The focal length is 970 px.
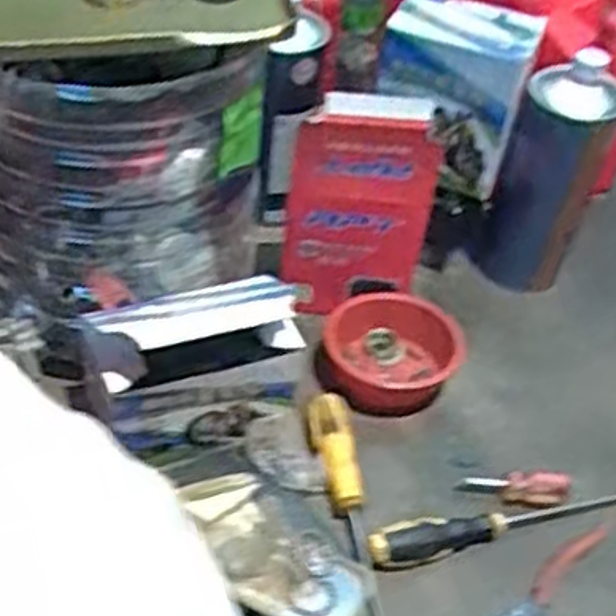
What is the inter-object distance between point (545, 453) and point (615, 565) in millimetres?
116

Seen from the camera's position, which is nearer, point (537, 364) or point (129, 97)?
point (129, 97)

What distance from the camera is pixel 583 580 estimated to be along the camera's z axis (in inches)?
29.58

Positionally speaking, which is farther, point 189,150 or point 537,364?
point 537,364

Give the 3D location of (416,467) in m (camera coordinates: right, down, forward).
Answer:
(0.091, 0.135, 0.816)

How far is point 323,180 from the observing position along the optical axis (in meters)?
0.84

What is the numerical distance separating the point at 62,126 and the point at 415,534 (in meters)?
0.40

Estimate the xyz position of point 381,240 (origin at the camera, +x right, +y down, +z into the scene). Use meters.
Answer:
(0.065, -0.059, 0.898)

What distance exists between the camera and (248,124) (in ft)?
2.50

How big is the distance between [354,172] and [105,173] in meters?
0.23

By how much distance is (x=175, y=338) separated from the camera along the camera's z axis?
0.71 m

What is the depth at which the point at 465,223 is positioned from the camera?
100.9 centimetres

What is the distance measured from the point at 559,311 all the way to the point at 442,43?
0.939ft

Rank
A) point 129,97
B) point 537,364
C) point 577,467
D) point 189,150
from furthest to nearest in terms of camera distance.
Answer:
1. point 537,364
2. point 577,467
3. point 189,150
4. point 129,97

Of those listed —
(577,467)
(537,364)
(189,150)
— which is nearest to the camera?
(189,150)

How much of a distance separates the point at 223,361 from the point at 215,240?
0.354 ft

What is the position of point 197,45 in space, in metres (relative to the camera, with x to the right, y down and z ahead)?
(-0.079, -0.183, 0.708)

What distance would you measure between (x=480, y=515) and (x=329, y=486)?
0.12 metres

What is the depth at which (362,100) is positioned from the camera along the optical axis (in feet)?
2.61

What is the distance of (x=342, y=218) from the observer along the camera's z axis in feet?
2.87

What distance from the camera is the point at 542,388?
2.993ft

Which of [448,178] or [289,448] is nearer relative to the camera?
[289,448]

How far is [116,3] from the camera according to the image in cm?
74.1
